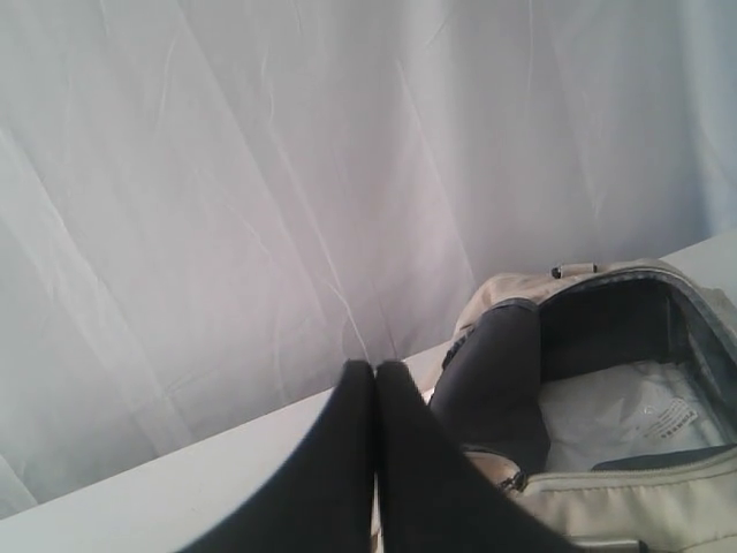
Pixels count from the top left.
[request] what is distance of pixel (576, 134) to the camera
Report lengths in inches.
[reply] I'd say 35.3 inches.
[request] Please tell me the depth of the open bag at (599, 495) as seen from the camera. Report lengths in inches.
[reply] Close to 13.3 inches.
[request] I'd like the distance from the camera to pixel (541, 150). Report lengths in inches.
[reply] Depth: 35.2 inches.
